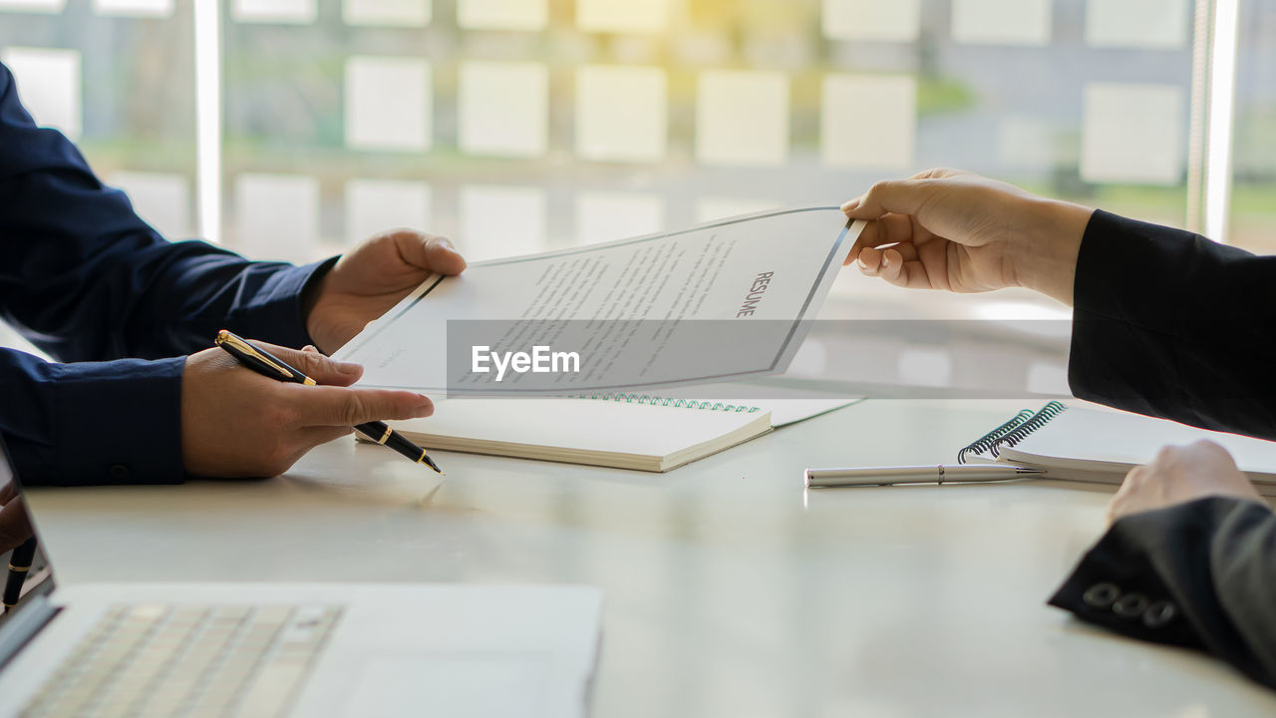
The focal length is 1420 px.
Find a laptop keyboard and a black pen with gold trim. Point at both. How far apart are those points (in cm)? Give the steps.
Laptop keyboard: at (187, 660), depth ≈ 52.4 cm
Black pen with gold trim: at (294, 376), depth ≈ 74.6 cm
Gap in the image plane ≈ 10.3 cm
Depth gap = 74.6 - 52.4 = 22.2 cm
Distance = sqrt(gap in the image plane^2 + depth gap^2) = sqrt(10.3^2 + 22.2^2) = 24.5 cm
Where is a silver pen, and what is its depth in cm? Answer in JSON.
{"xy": [912, 474], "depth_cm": 77.1}
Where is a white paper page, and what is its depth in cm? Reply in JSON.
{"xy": [629, 295], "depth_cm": 78.2}
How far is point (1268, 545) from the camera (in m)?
0.546
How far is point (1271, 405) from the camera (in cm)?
78.1
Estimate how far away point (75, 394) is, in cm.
74.1
